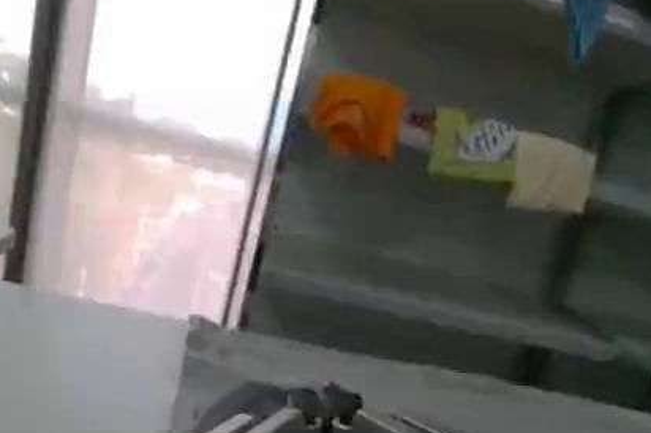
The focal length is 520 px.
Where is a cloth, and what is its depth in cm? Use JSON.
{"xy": [357, 106], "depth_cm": 104.4}
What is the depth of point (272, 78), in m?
1.57
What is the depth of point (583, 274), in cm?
150.5
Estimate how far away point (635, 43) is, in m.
1.16
